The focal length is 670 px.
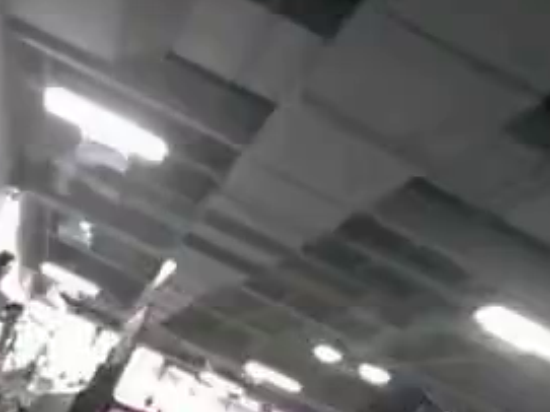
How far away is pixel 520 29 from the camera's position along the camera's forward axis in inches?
126.74

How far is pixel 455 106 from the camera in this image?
3.86 meters

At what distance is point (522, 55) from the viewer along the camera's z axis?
3.34 meters

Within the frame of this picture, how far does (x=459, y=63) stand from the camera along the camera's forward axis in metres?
3.56

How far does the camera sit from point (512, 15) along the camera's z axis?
124.73 inches

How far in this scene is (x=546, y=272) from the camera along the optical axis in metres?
5.70
